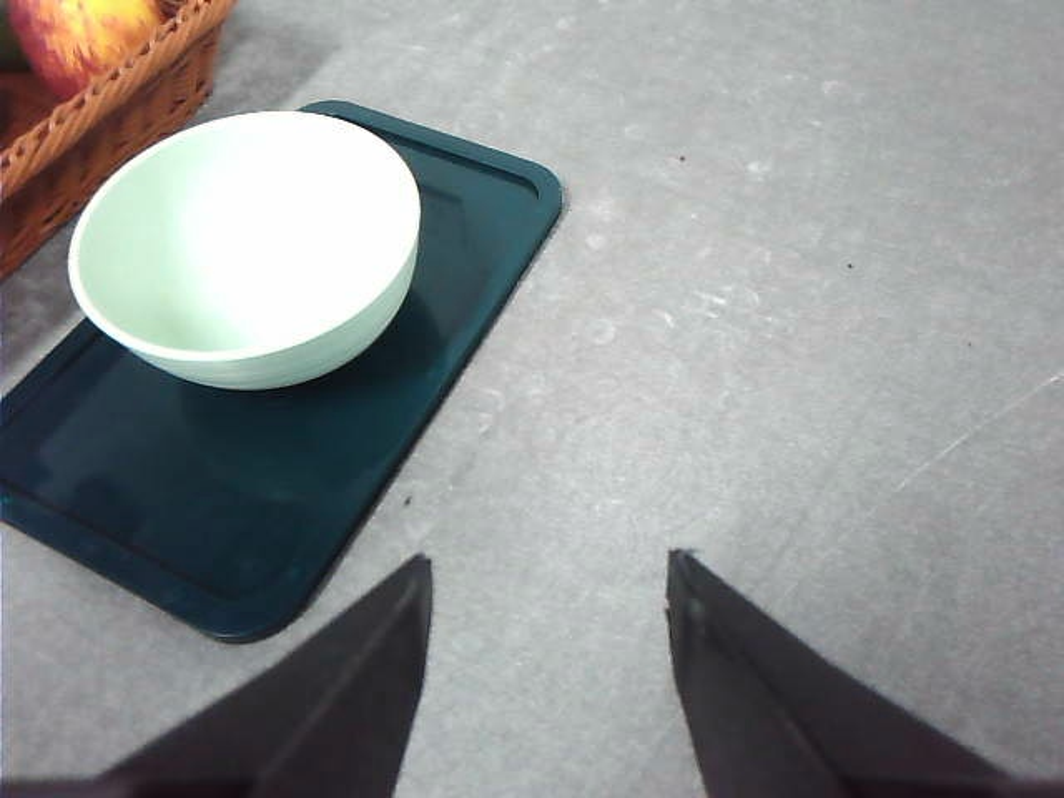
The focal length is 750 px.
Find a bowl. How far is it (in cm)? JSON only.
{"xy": [245, 253], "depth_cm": 34.7}
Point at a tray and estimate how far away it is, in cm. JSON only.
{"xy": [211, 499], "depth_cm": 29.7}
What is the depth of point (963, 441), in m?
0.316
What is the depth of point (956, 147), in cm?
41.3
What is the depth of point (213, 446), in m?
0.309
